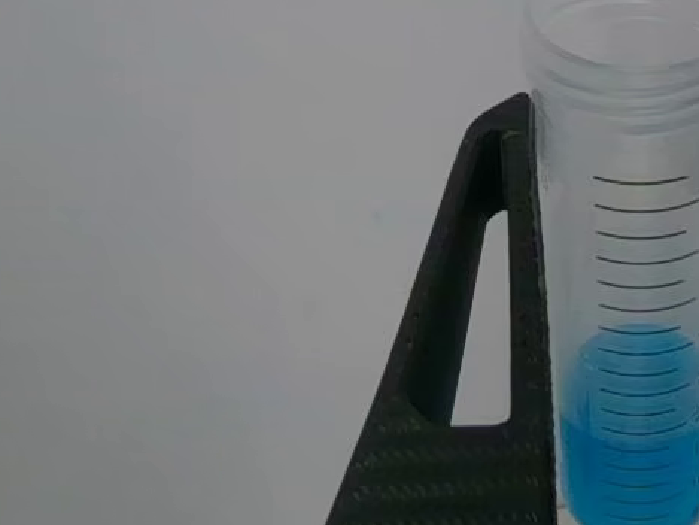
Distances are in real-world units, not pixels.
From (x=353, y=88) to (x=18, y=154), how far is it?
107 millimetres

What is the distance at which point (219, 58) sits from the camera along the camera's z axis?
0.305 metres

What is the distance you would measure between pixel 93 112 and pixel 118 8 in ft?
0.125

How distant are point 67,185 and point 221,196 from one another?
4.8cm

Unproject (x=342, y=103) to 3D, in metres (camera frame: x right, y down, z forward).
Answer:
(-0.002, -0.051, 0.313)

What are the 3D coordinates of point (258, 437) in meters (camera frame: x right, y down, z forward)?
(-0.034, 0.069, 0.415)

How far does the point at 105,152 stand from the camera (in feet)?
1.077

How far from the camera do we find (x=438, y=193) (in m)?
0.334

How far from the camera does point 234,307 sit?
37.0cm

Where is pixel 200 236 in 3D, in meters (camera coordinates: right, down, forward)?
(-0.049, -0.010, 0.349)

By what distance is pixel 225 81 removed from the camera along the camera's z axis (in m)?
0.310

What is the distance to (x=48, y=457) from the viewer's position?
423mm

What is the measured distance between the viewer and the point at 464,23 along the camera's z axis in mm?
293

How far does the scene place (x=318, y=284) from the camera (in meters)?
0.362

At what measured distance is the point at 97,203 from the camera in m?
0.342

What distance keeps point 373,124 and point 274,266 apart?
69 millimetres
